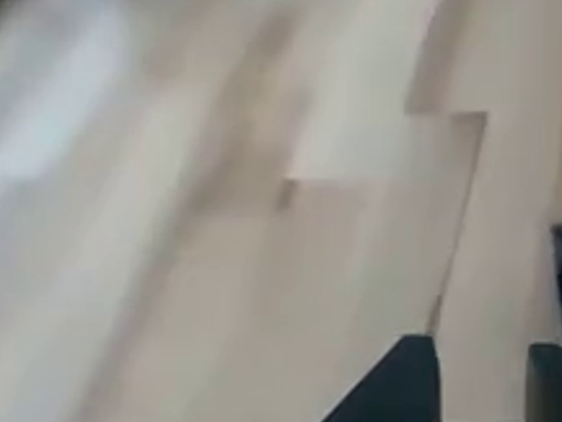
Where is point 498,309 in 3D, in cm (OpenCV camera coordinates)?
(7.9, 3.6, 29.4)

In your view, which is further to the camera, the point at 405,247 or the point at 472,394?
the point at 405,247

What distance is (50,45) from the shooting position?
0.534 meters

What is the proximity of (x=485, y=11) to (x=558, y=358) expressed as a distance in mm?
355

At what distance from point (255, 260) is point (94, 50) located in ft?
0.725

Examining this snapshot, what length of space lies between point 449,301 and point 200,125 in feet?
0.582

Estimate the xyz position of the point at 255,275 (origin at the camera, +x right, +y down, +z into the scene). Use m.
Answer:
(-0.009, 0.026, 0.346)

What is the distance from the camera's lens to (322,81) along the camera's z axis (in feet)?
1.390

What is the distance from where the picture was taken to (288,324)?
0.322 m

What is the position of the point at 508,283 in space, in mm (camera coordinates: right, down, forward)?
(84, 27, 301)

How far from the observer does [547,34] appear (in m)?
0.394

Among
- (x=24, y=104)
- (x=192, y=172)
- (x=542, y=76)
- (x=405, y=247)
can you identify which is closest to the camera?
(x=405, y=247)

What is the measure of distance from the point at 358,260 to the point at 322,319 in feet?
0.100

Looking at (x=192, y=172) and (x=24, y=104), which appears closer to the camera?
(x=192, y=172)

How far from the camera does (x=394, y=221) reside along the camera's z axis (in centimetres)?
34.2

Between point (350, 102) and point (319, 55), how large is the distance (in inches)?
1.87

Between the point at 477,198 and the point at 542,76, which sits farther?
the point at 542,76

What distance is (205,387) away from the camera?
315mm

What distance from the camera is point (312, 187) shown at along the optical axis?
372mm

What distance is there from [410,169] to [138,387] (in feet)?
0.465

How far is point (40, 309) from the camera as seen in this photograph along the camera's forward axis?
1.224 feet

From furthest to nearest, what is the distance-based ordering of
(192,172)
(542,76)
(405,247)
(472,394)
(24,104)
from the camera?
(24,104), (192,172), (542,76), (405,247), (472,394)

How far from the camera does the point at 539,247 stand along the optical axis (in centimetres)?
30.8
